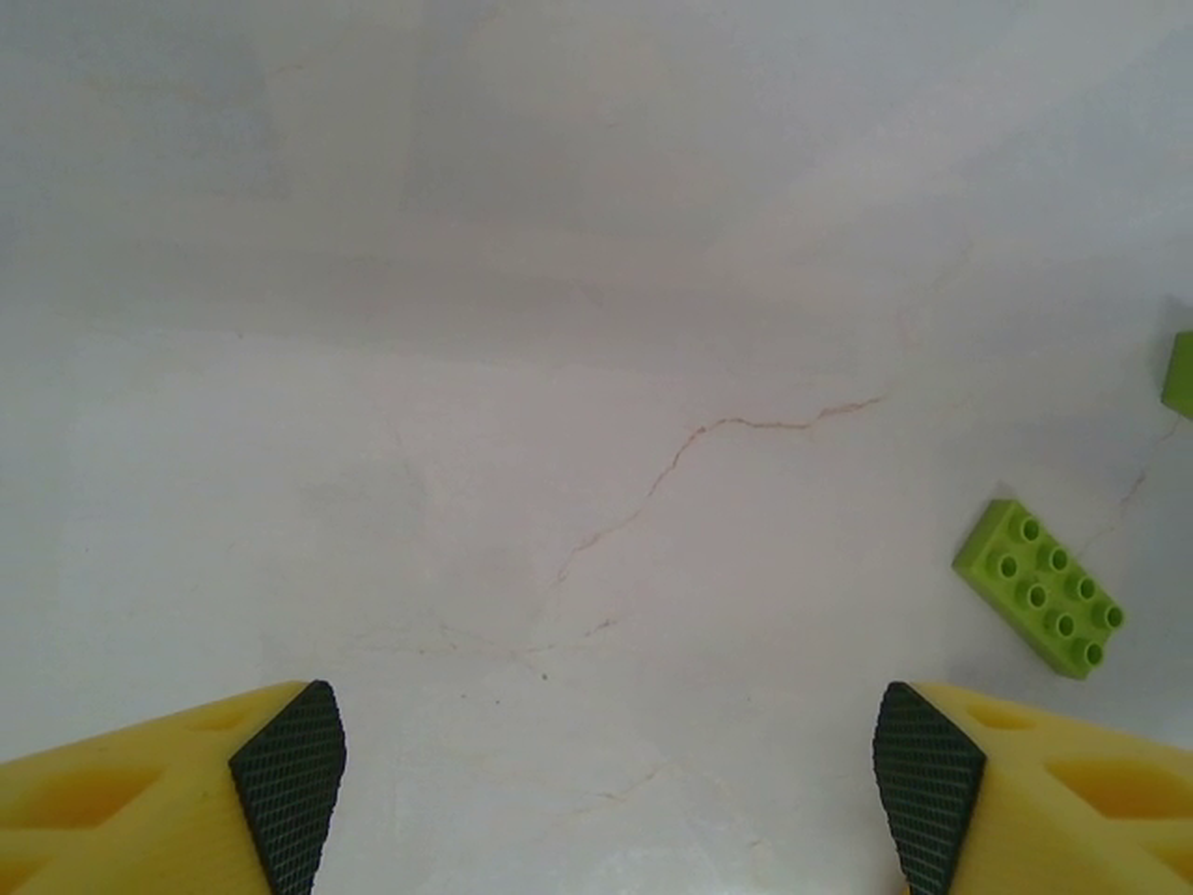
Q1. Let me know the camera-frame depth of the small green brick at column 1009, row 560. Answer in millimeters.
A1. approximately 249 millimeters

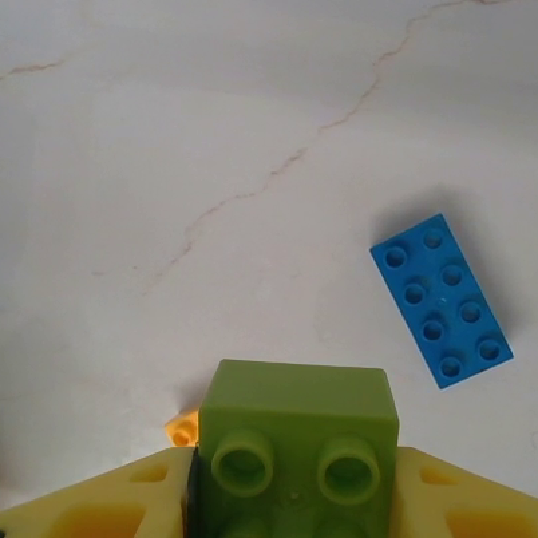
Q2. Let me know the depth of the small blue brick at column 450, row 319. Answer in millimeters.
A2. approximately 207 millimeters

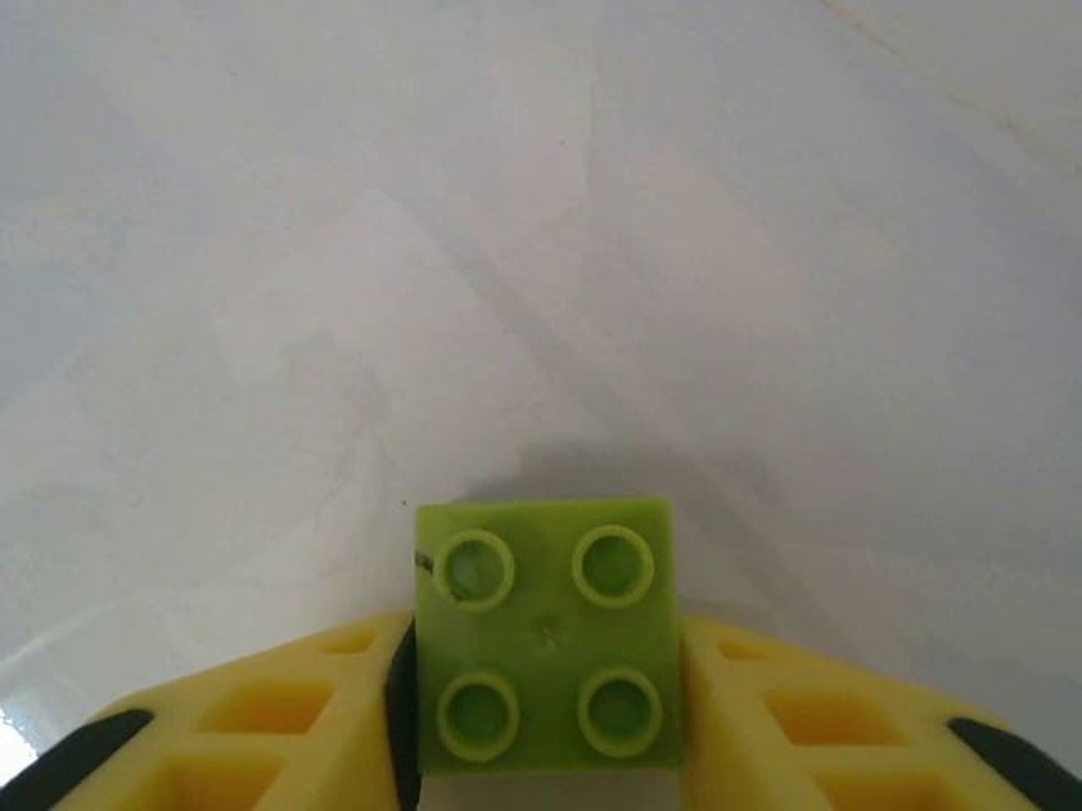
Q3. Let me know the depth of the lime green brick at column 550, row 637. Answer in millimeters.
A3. approximately 78 millimeters

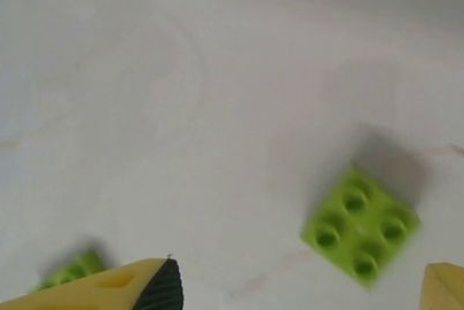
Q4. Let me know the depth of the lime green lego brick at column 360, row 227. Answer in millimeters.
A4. approximately 159 millimeters

